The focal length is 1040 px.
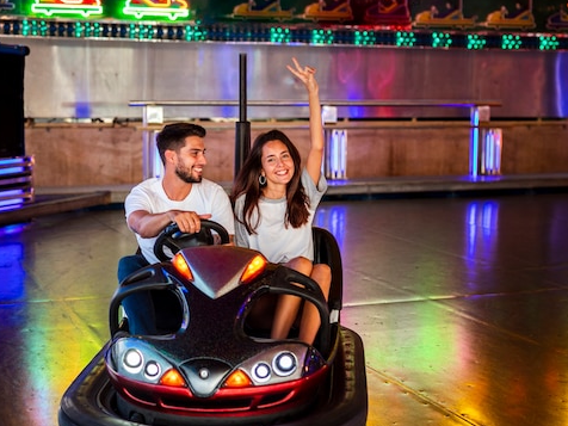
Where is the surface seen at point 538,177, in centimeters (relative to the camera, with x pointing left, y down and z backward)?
(-282, -40, -1151)

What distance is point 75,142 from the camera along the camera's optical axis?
34.3 feet

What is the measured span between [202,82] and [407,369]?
7826 millimetres

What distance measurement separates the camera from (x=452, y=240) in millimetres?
7464

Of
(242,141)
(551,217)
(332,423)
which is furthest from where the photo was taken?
(551,217)

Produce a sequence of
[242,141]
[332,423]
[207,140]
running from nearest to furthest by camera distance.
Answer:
[332,423] < [242,141] < [207,140]

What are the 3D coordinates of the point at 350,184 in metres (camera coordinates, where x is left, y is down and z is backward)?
(-0.66, -0.29, -10.39)

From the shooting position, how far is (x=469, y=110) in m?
12.3

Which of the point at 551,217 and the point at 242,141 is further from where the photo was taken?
the point at 551,217

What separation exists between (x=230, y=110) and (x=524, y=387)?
7894mm

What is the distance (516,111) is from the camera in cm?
1270

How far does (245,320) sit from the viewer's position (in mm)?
3089

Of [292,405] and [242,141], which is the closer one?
[292,405]

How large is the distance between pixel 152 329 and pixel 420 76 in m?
9.55

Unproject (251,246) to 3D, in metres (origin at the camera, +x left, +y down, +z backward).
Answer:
(0.12, 0.12, -3.66)

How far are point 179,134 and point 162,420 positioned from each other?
116 cm

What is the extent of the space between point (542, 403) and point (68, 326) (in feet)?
7.15

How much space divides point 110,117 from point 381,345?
7160 millimetres

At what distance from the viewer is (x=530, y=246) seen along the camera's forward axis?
7164 mm

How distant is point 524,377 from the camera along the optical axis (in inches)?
152

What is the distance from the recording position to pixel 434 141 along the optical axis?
1190cm

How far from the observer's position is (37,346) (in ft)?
14.1
